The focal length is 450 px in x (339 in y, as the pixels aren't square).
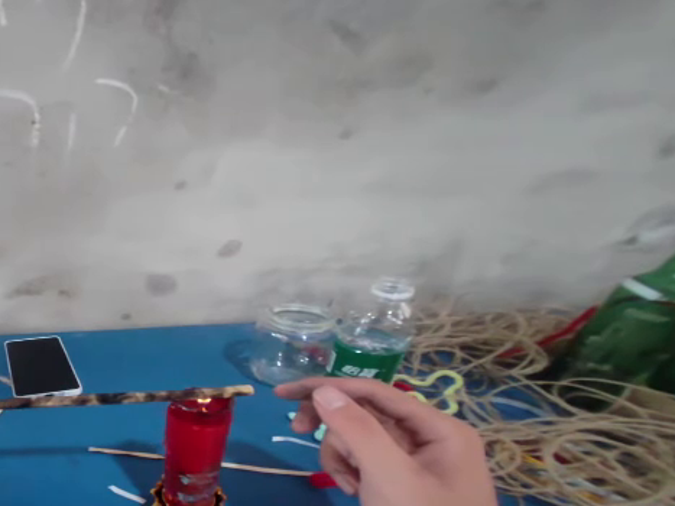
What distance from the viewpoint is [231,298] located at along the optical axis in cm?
72.1

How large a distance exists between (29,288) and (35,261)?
57 millimetres

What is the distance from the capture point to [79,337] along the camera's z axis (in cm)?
56.2

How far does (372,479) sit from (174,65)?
56.6 centimetres

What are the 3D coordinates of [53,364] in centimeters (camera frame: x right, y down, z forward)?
(-30.9, 16.6, 46.6)

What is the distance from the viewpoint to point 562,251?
3.027 ft

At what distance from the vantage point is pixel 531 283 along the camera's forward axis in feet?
3.062

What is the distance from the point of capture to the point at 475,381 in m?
0.642

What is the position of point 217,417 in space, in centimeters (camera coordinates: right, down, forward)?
(-5.4, 12.0, 24.8)

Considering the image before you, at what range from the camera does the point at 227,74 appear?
58.6 cm

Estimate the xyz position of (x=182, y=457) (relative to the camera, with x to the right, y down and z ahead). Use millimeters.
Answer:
(-77, 163, 253)

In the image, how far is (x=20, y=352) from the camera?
48.1cm

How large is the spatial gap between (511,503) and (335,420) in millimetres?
286

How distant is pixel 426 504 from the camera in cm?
22.4

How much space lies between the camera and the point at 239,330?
68.7cm
